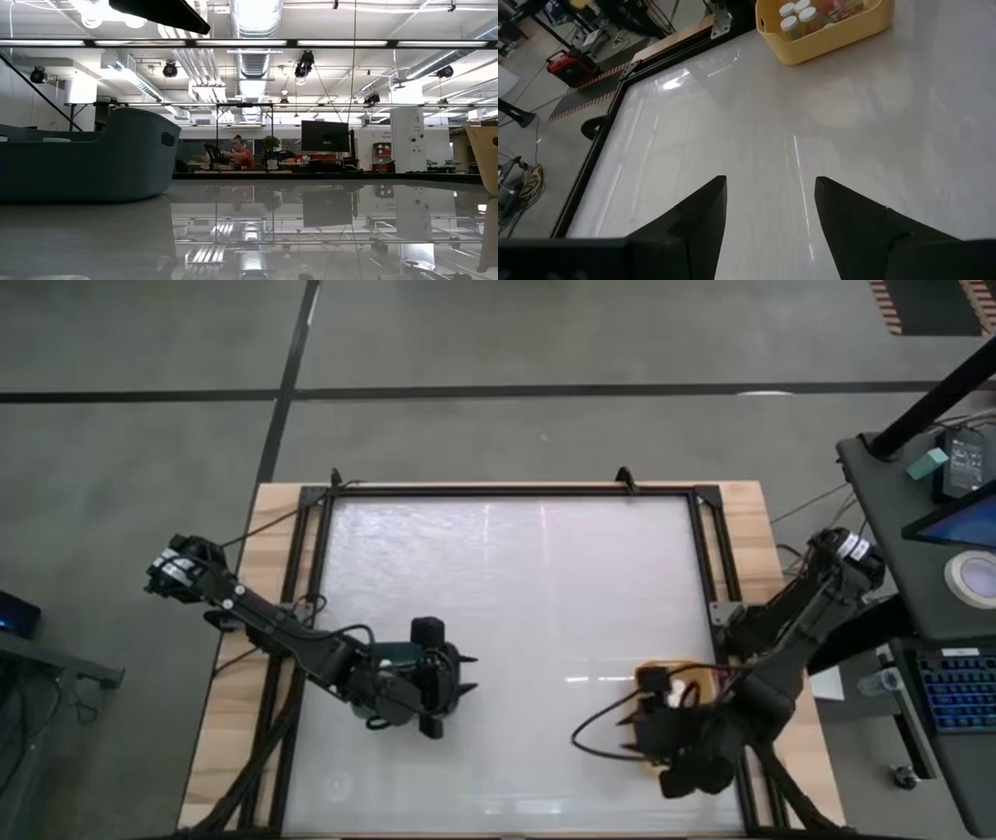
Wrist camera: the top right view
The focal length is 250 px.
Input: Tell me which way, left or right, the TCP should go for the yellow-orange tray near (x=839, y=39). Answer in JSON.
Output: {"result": "right"}
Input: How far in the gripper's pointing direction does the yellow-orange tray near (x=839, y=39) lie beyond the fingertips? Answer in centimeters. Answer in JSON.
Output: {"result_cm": 31.0}
